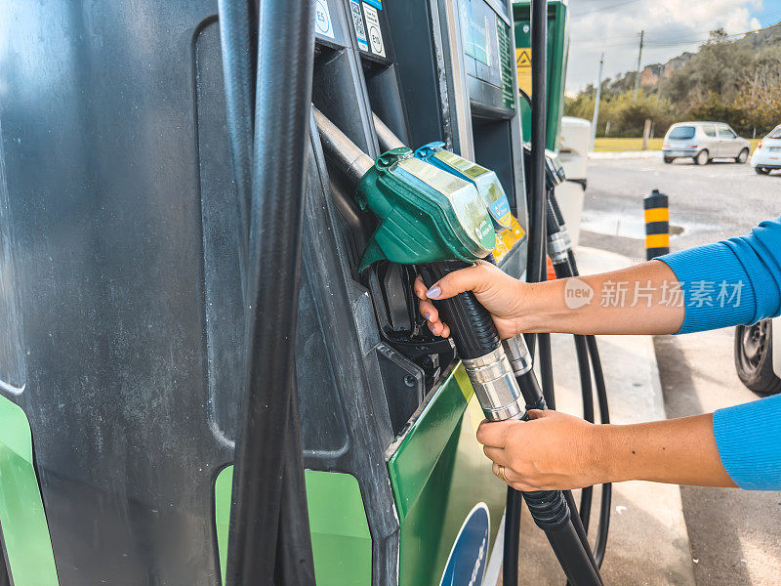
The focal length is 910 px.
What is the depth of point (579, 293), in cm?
116.0
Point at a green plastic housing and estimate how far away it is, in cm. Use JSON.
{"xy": [423, 213], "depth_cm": 79.9}
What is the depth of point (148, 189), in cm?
82.4
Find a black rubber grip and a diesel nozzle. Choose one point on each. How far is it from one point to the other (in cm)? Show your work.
Black rubber grip: pixel (463, 313), depth ≈ 89.5 cm
Diesel nozzle: pixel (434, 255), depth ≈ 81.5 cm
Offset in the image plane ≈ 6.3 cm
Depth offset = 89.5 - 81.5 = 8.0 cm
Total distance = √(offset in the image plane² + depth offset²) = √(6.3² + 8.0²) = 10.2 cm
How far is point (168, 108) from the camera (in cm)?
80.7
